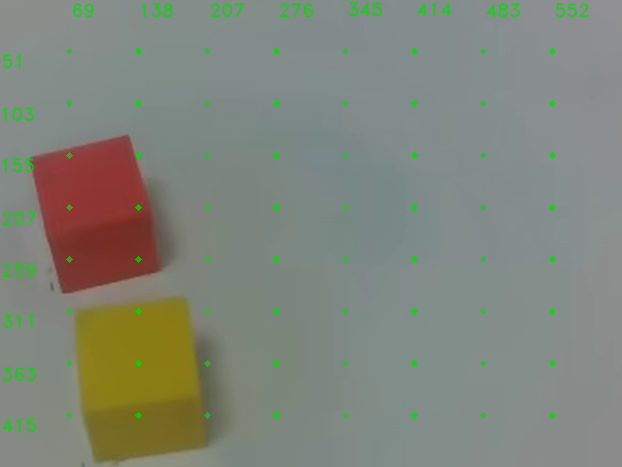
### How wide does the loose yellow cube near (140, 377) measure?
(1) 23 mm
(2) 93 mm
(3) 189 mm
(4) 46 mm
4

